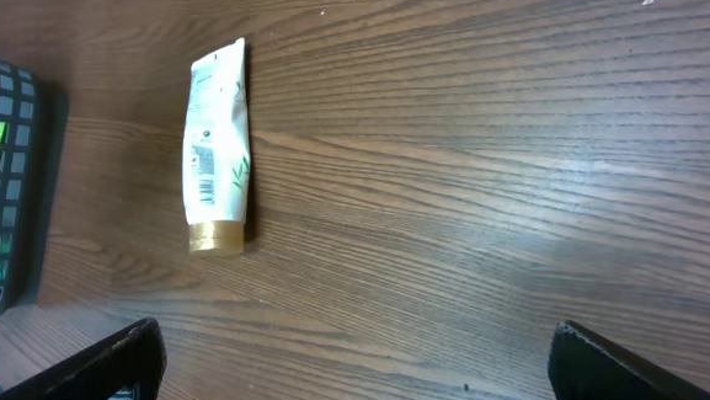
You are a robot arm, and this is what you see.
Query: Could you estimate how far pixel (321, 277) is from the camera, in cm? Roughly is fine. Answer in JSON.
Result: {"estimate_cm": 35}
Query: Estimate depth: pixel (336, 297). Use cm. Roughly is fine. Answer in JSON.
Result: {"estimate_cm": 35}
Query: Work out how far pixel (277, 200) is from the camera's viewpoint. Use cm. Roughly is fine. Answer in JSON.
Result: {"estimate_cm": 38}
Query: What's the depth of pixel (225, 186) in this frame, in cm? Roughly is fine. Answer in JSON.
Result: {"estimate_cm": 36}
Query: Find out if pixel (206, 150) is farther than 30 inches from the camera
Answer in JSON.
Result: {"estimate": false}
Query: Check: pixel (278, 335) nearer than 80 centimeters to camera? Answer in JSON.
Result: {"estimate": true}
